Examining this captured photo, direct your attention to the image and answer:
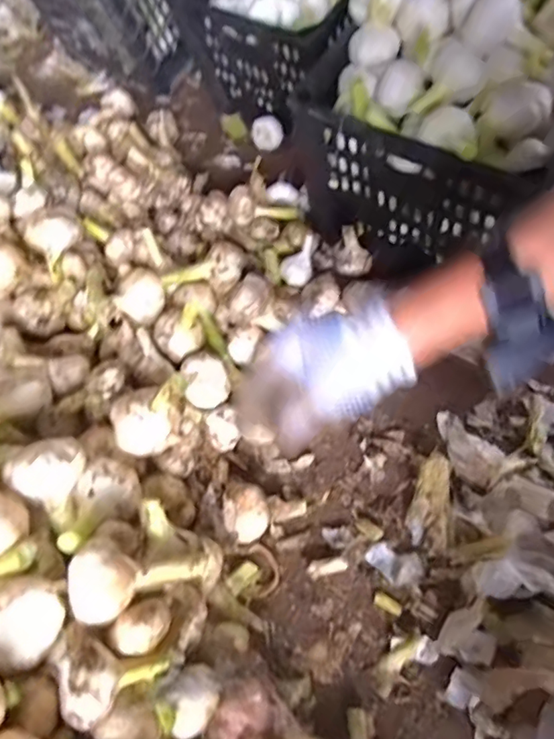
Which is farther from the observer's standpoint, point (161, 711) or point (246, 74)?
point (246, 74)

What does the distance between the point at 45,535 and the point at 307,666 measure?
249 mm

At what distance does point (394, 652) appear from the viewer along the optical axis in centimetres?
46.8

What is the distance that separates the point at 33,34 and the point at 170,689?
138.7 cm

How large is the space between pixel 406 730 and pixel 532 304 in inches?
13.92

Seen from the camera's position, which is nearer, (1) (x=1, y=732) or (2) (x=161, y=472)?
(1) (x=1, y=732)

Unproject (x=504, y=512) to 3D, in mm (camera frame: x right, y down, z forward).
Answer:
(218, 137, 516)

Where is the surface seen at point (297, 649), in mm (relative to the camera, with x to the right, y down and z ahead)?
(18, 247, 475)

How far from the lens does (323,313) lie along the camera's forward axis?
0.657m

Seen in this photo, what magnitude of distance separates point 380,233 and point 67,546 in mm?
538

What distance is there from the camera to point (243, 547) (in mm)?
519

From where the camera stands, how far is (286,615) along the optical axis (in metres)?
0.490

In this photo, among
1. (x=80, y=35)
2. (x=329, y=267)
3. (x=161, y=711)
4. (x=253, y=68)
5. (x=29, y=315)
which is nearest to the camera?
(x=161, y=711)

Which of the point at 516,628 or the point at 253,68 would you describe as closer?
the point at 516,628

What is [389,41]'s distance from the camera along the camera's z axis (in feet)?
1.988

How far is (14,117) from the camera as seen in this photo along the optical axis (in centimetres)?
95.0

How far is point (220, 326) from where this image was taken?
2.143 ft

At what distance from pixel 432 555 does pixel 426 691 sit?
11.2cm

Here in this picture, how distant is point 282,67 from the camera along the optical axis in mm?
786

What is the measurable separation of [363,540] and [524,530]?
0.486 feet

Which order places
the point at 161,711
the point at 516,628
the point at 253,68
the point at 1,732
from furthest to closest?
the point at 253,68 → the point at 516,628 → the point at 161,711 → the point at 1,732

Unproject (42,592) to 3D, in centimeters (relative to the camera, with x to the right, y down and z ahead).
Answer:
(-16.6, 15.8, 38.2)

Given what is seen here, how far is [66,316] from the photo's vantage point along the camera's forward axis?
0.656 metres
